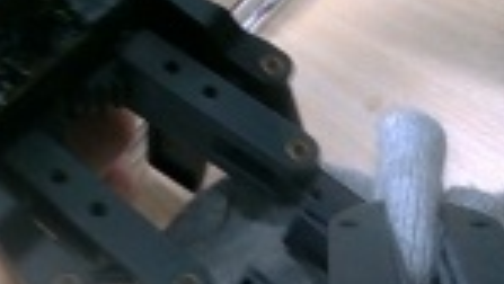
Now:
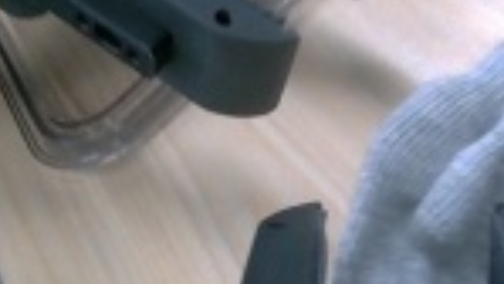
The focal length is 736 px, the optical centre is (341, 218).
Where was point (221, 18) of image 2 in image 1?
moved
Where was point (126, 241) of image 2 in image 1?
out of view
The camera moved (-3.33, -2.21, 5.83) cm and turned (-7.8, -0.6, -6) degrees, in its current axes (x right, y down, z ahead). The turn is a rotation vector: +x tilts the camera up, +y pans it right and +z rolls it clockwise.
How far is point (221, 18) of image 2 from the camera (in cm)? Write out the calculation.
In image 1: it moved, so can't triangulate
Depth by eye ~ 11.6 cm
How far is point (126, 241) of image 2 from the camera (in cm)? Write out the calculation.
In image 1: out of view, so can't triangulate
Depth by eye ~ 19.0 cm
